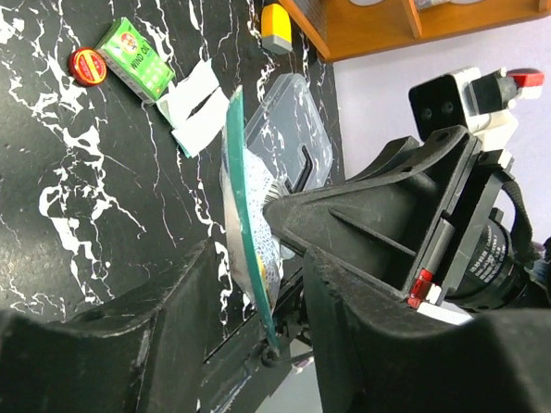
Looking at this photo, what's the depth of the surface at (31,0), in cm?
I'd say 22.7 cm.
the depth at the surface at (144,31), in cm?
The camera is 30.3 cm from the surface at (144,31).
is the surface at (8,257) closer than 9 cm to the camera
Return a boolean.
false
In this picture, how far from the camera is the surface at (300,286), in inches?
I'd estimate 21.0 in.
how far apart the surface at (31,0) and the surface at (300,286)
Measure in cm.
Roughly 44.2 cm in a straight line.
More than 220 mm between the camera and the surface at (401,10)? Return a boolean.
true
